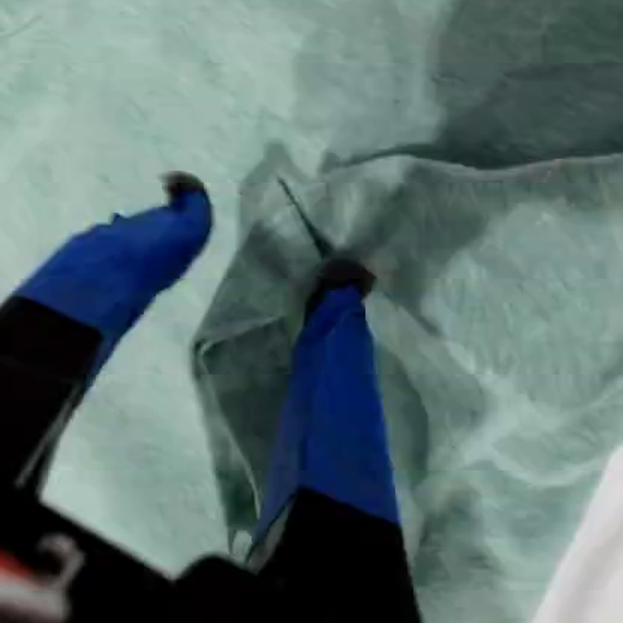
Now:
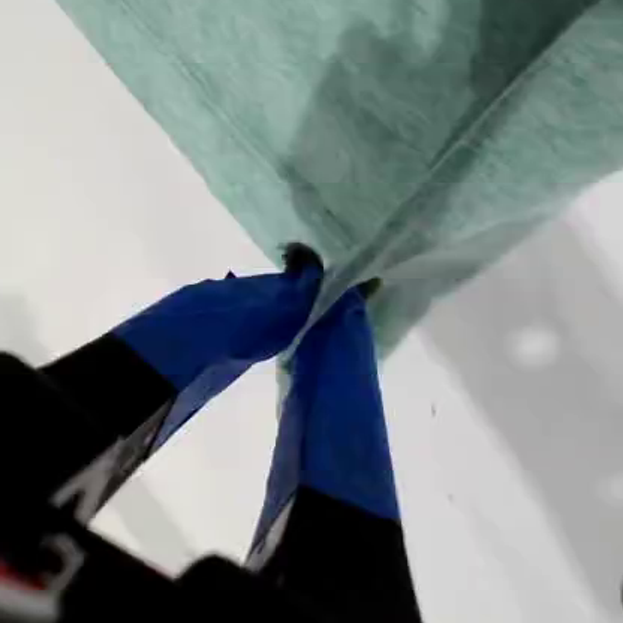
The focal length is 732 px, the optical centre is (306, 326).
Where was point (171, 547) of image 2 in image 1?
out of view
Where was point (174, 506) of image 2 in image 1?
out of view
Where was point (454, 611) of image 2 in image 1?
out of view
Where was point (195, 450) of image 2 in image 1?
out of view
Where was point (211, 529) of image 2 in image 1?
out of view
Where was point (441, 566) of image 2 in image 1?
out of view
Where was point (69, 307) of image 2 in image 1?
out of view
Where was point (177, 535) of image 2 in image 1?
out of view
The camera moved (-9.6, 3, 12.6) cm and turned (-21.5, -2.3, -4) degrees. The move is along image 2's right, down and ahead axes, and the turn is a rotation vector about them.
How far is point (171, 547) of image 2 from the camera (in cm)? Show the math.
Match in image 1: out of view, so can't triangulate
Estimated depth ≈ 31.4 cm
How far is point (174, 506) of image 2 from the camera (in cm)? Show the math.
Match in image 1: out of view, so can't triangulate
Estimated depth ≈ 30.1 cm
